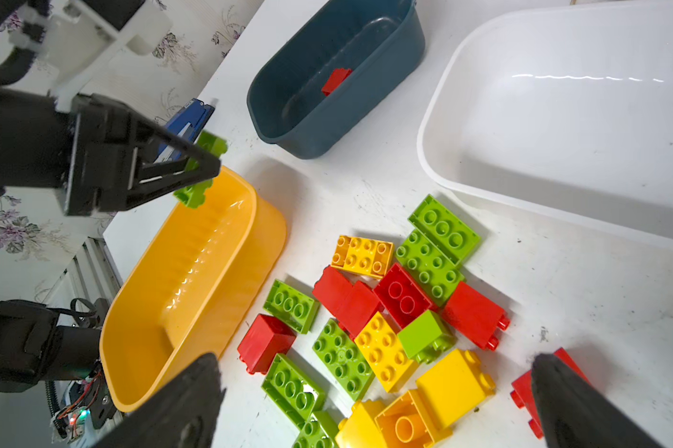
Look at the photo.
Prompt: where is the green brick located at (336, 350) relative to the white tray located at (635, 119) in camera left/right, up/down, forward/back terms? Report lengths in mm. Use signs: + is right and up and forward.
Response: -240, -190, 37

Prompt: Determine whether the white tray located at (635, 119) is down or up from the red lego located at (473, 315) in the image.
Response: up

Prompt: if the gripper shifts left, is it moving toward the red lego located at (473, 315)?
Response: no

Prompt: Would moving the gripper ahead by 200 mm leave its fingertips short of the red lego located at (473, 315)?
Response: no

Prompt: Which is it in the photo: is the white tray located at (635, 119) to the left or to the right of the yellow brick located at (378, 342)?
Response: right

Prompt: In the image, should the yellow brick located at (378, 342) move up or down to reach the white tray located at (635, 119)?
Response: up

